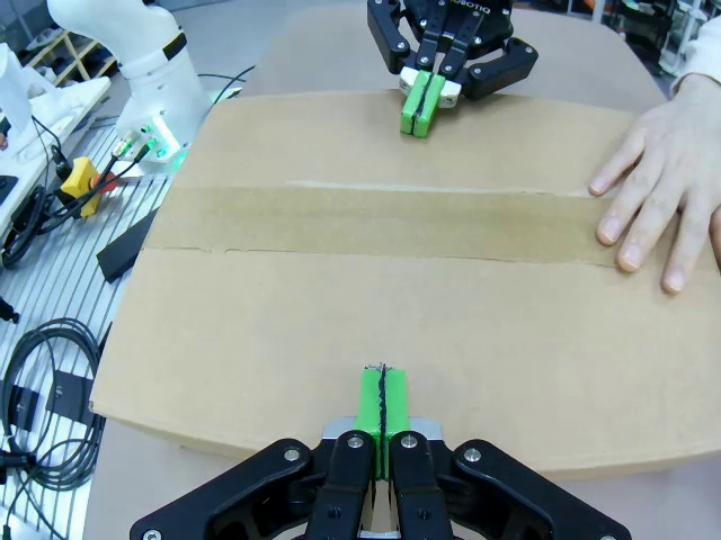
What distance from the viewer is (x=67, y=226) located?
593 mm

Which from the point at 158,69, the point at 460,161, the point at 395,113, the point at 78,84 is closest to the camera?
the point at 460,161

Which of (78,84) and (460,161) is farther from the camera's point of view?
(78,84)

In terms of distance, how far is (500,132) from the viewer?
24.3 cm

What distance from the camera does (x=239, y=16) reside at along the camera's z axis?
2.50 meters

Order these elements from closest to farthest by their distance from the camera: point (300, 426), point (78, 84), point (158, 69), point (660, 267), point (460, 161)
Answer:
point (300, 426)
point (660, 267)
point (460, 161)
point (158, 69)
point (78, 84)

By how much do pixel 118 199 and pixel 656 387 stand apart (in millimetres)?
740

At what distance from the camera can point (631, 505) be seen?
0.20 meters

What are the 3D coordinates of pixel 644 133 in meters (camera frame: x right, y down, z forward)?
(0.179, -0.092, 0.203)

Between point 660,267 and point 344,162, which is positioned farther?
point 344,162

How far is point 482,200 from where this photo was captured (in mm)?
215

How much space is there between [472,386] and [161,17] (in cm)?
62.7

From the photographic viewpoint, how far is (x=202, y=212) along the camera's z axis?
229 mm

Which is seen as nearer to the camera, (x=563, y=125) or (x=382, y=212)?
(x=382, y=212)

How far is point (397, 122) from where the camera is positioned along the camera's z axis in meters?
0.26

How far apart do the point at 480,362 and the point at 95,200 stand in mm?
683

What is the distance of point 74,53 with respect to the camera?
2018mm

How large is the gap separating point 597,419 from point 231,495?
13.7 centimetres

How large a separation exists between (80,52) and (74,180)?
8.562 feet

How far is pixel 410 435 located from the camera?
10.4 cm

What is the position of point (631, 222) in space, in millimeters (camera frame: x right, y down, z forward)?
(154, -33, 197)

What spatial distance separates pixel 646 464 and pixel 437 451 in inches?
4.28

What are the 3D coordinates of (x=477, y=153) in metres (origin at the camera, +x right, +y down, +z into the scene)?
(0.070, -0.076, 0.234)
